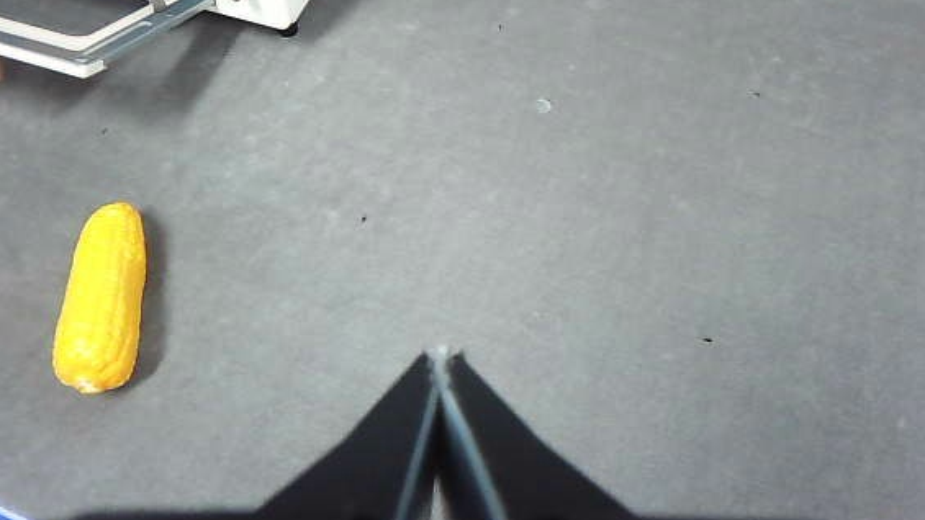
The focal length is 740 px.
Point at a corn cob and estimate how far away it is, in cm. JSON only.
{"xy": [99, 324], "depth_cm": 42.9}
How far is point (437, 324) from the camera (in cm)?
48.7
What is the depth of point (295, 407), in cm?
45.0
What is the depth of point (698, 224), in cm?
54.1
